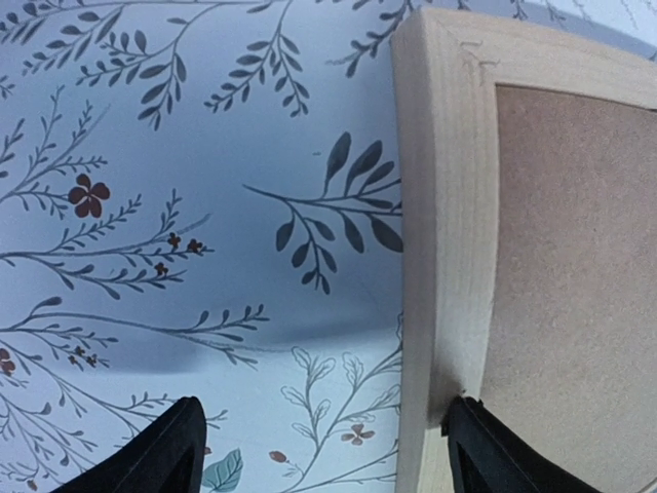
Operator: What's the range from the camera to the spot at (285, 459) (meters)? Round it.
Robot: approximately 0.12 m
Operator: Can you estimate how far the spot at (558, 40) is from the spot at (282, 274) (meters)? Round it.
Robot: approximately 0.11 m
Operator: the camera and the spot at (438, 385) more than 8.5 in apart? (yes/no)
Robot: no
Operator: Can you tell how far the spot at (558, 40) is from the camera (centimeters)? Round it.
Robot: approximately 7 cm
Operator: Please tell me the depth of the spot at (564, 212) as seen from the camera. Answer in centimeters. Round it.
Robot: approximately 9 cm
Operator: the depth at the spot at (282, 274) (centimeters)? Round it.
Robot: approximately 10 cm
